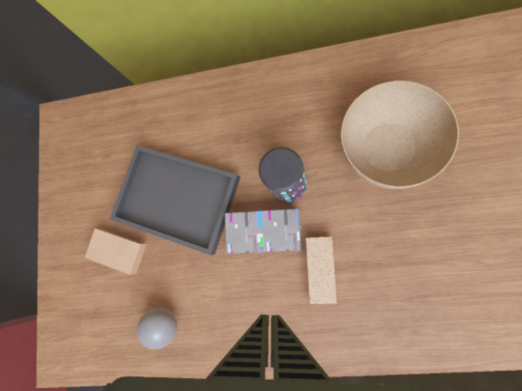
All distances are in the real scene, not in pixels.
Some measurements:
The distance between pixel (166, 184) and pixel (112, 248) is 15.4 centimetres.
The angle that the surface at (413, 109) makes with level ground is 51 deg.
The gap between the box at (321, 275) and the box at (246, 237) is 0.9 centimetres.
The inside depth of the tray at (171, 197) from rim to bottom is 1.6 centimetres.
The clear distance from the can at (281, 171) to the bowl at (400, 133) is 6.6 centimetres.
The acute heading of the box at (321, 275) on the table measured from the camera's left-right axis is 88 deg.
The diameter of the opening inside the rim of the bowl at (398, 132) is 16.3 centimetres.
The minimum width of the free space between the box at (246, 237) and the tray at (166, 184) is 0.8 centimetres.
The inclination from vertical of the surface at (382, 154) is 90 deg.
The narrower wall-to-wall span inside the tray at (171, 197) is 13.2 centimetres.
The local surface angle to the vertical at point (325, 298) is 89 deg.
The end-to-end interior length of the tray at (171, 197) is 19.4 centimetres.
